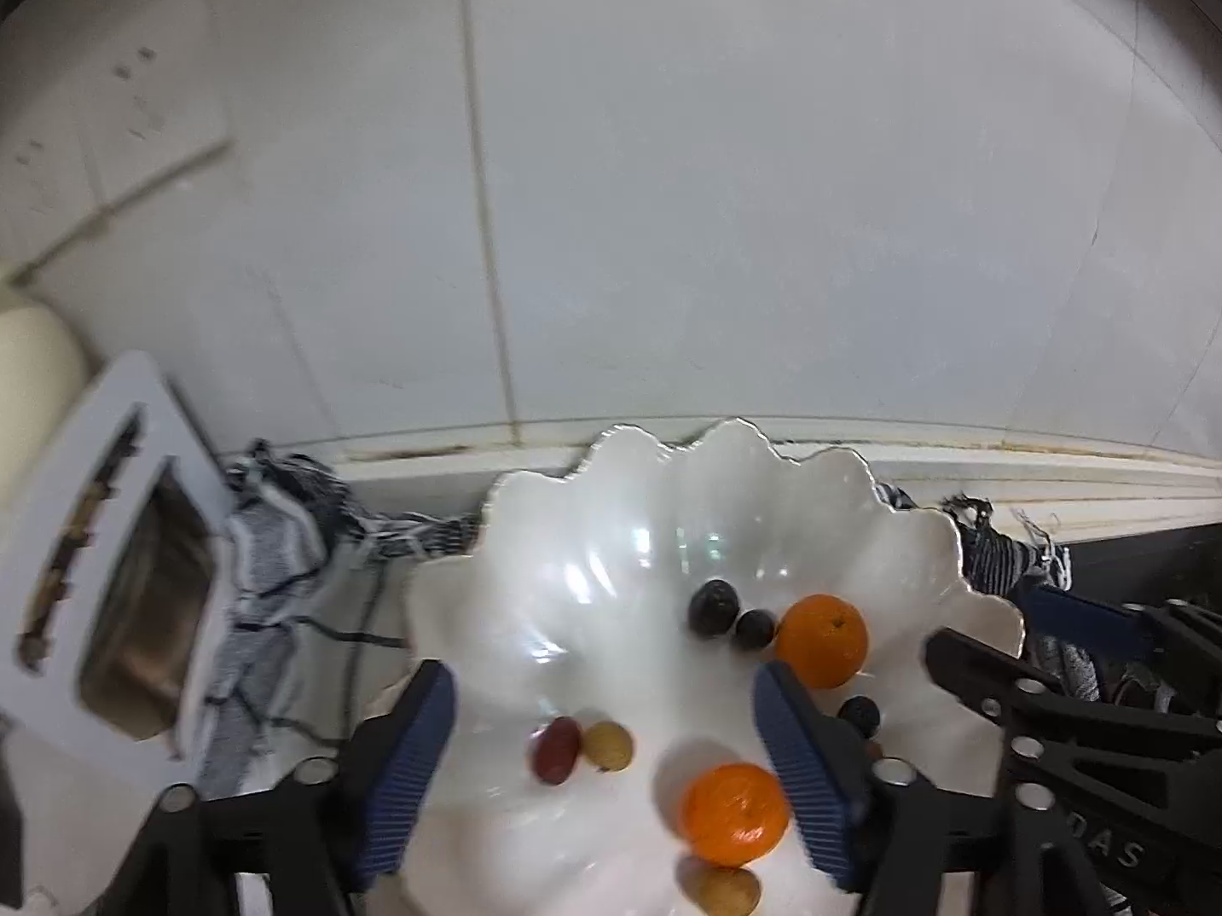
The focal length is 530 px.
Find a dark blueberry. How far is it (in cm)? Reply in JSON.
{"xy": [711, 616], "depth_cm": 24.8}
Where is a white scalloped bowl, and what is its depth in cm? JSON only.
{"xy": [564, 616], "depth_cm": 24.8}
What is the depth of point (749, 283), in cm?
21.8
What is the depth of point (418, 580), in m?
0.203
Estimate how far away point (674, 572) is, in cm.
26.9
